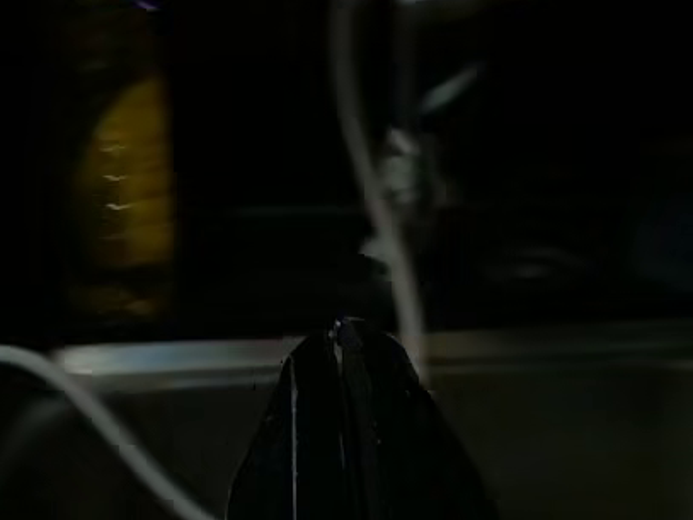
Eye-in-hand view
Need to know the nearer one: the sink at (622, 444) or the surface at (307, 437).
the surface at (307, 437)

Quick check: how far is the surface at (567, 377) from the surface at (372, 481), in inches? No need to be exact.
17 in

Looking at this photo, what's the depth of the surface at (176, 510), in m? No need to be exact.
0.42 m

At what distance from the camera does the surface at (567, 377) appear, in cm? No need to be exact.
47 cm

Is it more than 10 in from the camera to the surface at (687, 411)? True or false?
true

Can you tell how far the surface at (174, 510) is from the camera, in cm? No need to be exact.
42 cm

